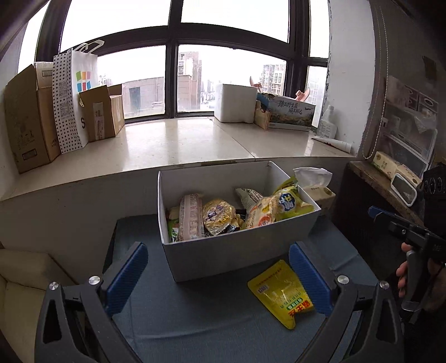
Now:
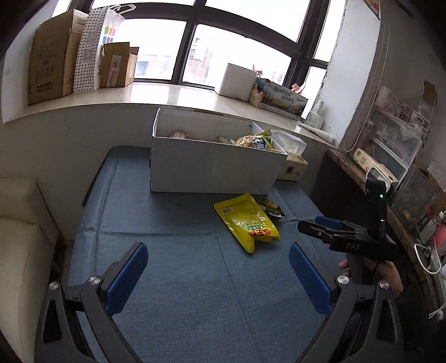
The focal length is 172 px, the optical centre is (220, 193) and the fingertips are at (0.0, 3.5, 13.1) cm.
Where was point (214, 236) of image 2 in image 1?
[253, 322]
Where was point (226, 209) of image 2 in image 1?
[262, 286]
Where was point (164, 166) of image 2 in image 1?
[184, 264]
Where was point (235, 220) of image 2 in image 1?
[273, 299]
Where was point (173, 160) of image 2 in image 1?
[193, 258]
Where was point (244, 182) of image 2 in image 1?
[276, 248]
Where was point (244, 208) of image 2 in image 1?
[280, 279]
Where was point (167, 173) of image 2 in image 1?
[190, 268]
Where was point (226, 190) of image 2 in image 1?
[257, 260]
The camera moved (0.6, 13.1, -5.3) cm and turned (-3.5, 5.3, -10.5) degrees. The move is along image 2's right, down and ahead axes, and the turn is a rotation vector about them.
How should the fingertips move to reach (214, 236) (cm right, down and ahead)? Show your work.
In image 1: (253, 322)
Lens distortion: too large to triangulate
Estimated depth: about 29.3 cm
Right of the camera: about -1.0 cm
Down from the camera: about 7.5 cm
Offset = (right, down, depth) - fingertips = (-1.0, 7.5, 29.3) - (0.0, 3.5, 13.1) = (-1.0, 4.0, 16.2) cm
Would the fingertips close on that exact spot? no
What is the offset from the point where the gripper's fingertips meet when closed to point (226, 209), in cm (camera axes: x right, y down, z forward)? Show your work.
In image 1: (262, 286)
Lens distortion: too large to triangulate
Estimated depth: about 34.3 cm
Right of the camera = (x - centre x) * depth / focal length = (226 - 220) * 34.3 / 172 = 1.2 cm
Down from the camera = (y - centre y) * depth / focal length = (209 - 193) * 34.3 / 172 = 3.2 cm
Offset = (right, down, depth) - fingertips = (1.2, 3.2, 34.3) - (0.0, 3.5, 13.1) = (1.2, -0.3, 21.2) cm
Would the fingertips close on that exact spot? no
